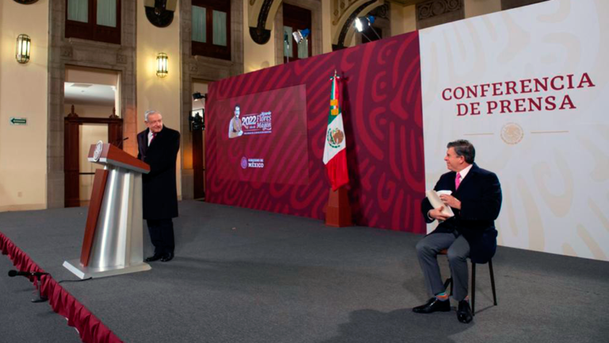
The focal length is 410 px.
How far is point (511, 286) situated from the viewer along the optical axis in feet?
10.2

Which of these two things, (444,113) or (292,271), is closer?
(292,271)

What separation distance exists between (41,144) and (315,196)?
5566mm

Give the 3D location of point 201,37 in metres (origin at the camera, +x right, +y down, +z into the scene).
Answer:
(-2.51, -3.27, 10.10)

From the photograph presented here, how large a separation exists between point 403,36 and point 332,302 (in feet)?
12.9

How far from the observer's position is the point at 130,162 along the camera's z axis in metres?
3.31

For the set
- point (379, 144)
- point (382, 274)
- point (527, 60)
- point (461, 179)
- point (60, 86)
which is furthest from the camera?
point (60, 86)

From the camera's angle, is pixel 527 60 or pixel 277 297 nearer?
pixel 277 297

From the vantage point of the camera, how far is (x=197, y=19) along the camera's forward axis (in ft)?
32.9

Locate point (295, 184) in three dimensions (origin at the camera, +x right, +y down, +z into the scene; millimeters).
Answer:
(-153, 220, 6949)

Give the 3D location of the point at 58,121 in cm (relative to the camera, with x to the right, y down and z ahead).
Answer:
(-487, -100, 817)

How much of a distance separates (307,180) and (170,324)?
176 inches

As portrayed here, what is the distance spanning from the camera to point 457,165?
2.55 m

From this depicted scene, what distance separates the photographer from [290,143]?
23.0 ft

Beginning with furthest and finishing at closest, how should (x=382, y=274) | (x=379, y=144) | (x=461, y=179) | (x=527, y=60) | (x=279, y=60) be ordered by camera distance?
(x=279, y=60) → (x=379, y=144) → (x=527, y=60) → (x=382, y=274) → (x=461, y=179)

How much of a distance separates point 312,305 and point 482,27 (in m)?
3.71

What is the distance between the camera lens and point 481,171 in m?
2.49

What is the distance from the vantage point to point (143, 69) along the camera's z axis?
922 cm

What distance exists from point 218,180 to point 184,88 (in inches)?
99.0

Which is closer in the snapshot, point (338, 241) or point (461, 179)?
point (461, 179)

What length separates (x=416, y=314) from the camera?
2516 mm

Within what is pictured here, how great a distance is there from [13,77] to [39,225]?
11.6 ft

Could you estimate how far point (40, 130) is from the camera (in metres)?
8.03
